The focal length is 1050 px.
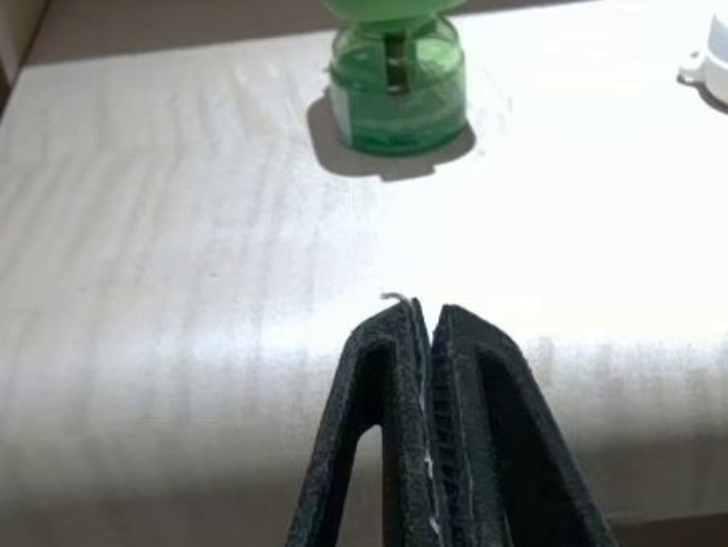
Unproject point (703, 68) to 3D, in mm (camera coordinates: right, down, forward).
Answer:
(114, -68, 364)

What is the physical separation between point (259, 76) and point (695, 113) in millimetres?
161

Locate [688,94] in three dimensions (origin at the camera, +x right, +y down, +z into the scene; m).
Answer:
(0.110, -0.060, 0.366)

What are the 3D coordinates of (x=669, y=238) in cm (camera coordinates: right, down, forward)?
(8.8, -0.9, 30.6)

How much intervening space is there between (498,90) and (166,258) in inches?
5.44

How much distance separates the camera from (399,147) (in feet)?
1.155

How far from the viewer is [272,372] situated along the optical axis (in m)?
0.282

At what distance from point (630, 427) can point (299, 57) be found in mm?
211

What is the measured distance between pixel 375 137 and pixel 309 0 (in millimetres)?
136

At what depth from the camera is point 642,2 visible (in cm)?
42.9

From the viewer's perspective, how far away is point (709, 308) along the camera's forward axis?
0.286 meters

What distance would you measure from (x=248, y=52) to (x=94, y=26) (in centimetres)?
8.3

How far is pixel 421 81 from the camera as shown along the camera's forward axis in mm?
344

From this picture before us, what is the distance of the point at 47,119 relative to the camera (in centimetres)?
39.8

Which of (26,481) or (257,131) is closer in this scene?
(26,481)

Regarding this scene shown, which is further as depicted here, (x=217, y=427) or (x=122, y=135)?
(x=122, y=135)

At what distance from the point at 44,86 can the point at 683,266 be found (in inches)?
10.22

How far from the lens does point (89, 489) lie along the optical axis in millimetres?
282

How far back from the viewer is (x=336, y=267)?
309 mm

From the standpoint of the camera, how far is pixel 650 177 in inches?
12.98
